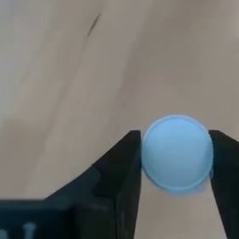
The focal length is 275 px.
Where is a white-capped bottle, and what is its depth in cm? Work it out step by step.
Position in the image: (176, 152)
Edge pixels: (177, 115), (177, 194)
Apparent size = 194 − 115 = 79 px
Actual size ≈ 2.7 cm
Depth = focal length × actual size / apparent size = 275 × 2.7 / 79 = 9.4 cm
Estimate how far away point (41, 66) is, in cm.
27.7
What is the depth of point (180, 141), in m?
0.096
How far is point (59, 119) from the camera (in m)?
0.262
